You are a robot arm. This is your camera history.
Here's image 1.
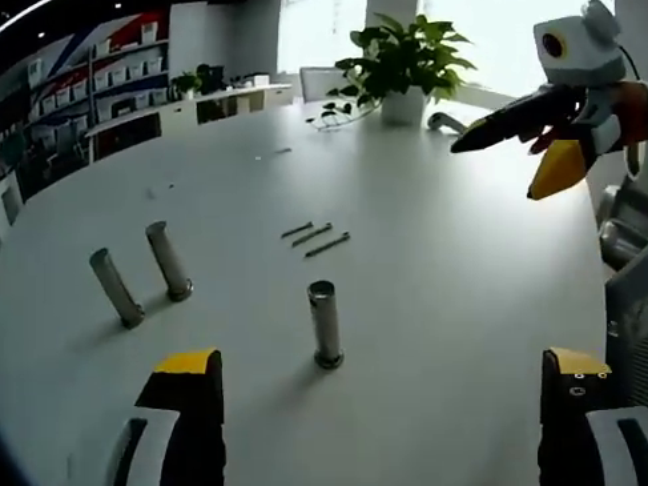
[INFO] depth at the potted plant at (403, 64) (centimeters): 65.8
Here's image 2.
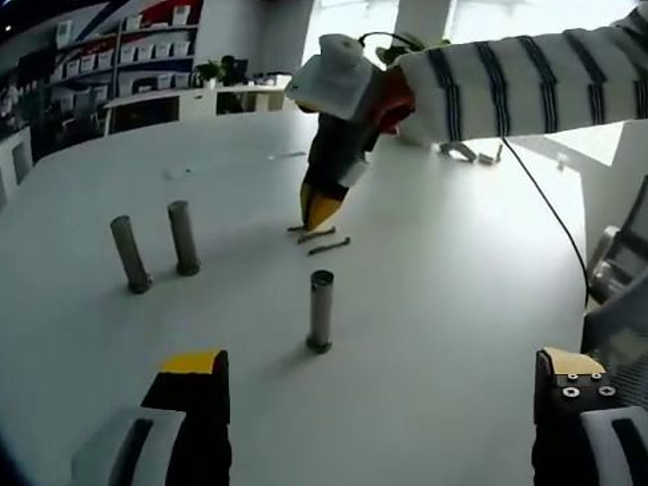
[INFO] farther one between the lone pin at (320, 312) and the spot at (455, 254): spot at (455, 254)
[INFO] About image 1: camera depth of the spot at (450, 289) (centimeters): 21.8
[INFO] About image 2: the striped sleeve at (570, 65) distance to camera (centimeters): 13.4
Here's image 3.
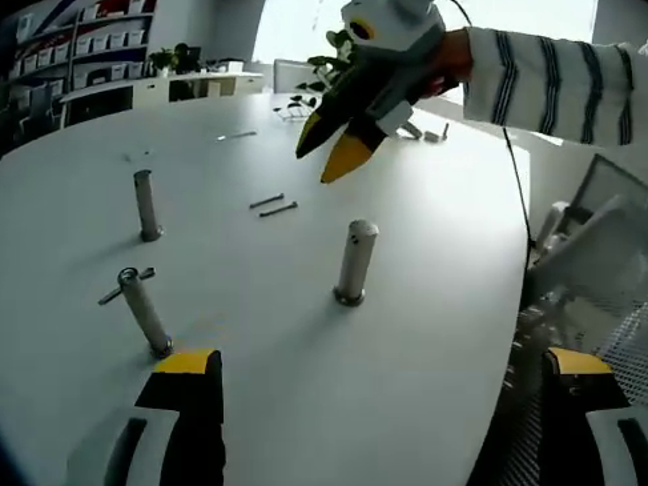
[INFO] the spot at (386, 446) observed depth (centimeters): 12.8
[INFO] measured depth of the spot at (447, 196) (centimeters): 44.2
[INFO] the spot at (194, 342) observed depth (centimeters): 17.0
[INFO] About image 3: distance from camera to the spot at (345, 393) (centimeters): 15.7
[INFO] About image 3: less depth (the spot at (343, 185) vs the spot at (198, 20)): spot at (343, 185)
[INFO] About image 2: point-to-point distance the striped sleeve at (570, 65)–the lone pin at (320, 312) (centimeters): 28.6
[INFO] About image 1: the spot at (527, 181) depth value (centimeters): 42.4
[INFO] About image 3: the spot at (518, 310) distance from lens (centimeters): 22.7
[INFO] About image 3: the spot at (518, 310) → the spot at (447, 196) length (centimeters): 26.3
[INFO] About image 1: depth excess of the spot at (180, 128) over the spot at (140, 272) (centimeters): 213.5
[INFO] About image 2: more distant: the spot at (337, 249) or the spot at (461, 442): spot at (337, 249)
